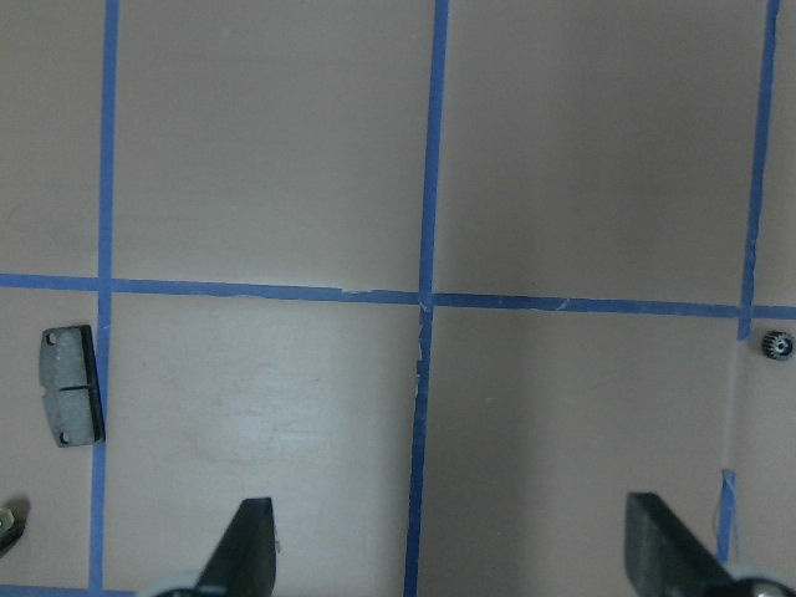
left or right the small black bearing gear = right
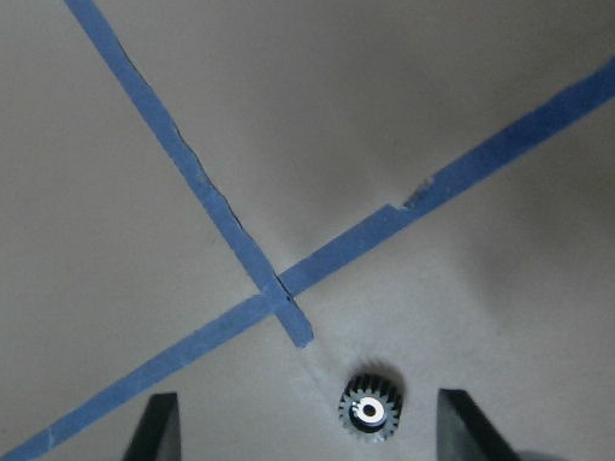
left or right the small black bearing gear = right
